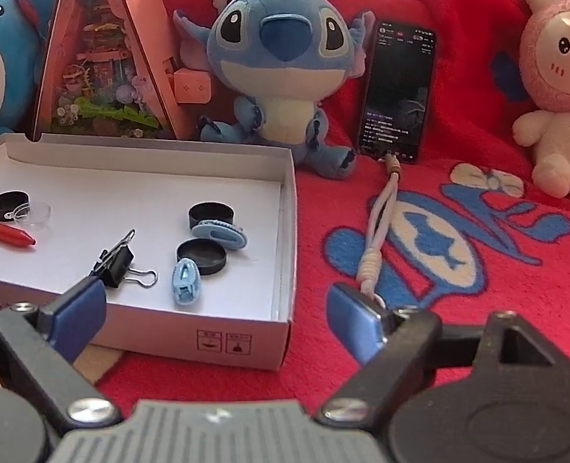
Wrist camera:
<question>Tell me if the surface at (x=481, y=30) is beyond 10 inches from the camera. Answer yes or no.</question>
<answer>yes</answer>
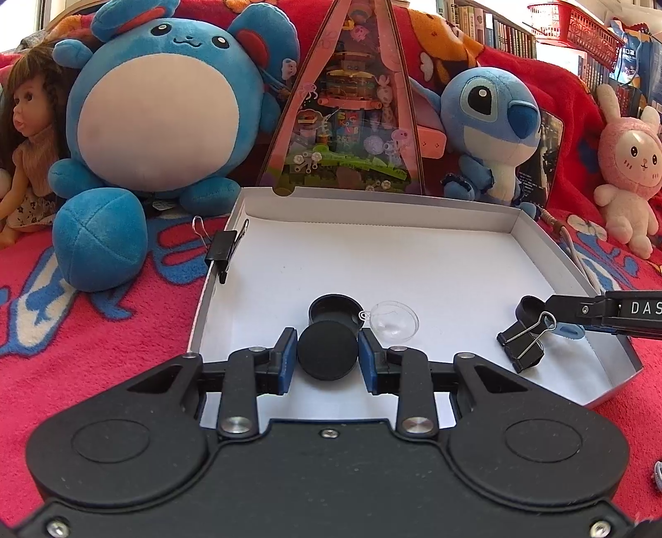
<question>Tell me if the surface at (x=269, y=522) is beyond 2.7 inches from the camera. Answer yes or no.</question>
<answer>no</answer>
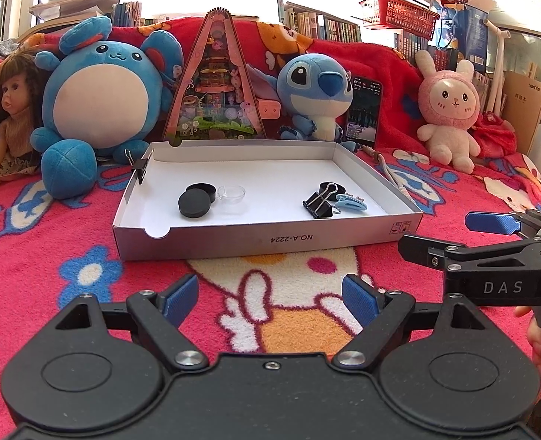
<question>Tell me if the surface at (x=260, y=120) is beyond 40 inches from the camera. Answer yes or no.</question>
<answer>no</answer>
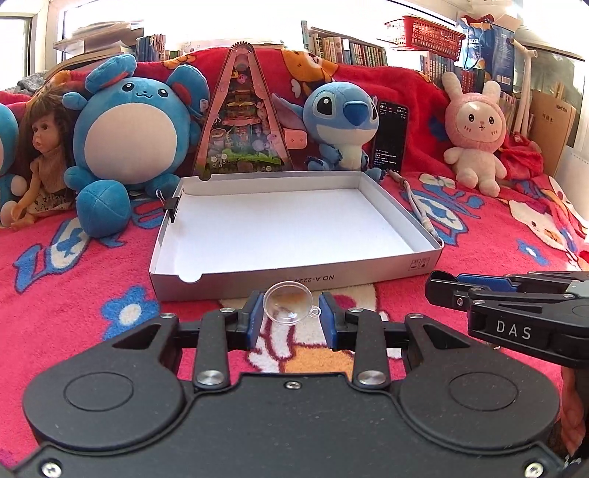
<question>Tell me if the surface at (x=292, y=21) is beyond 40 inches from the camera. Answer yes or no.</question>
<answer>no</answer>
